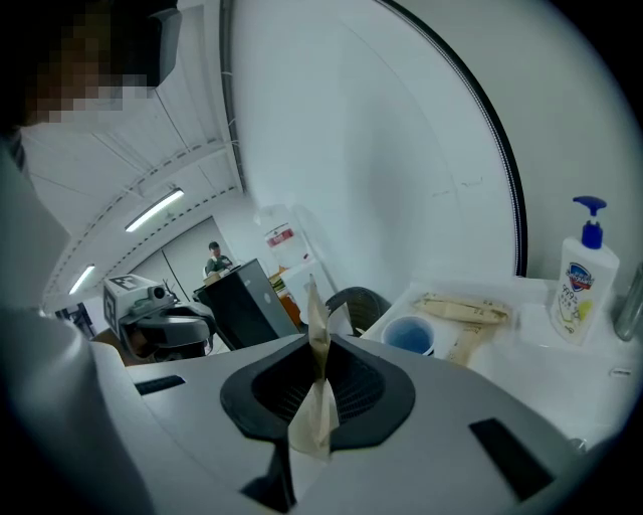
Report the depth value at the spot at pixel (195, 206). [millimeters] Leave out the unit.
2824
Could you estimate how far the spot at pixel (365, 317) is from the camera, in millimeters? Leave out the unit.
740
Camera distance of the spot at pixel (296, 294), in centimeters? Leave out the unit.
96.6
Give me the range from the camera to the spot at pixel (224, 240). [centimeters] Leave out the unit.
320.0
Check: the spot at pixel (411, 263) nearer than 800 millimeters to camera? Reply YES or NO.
YES
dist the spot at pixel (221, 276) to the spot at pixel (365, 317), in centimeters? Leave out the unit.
87.4
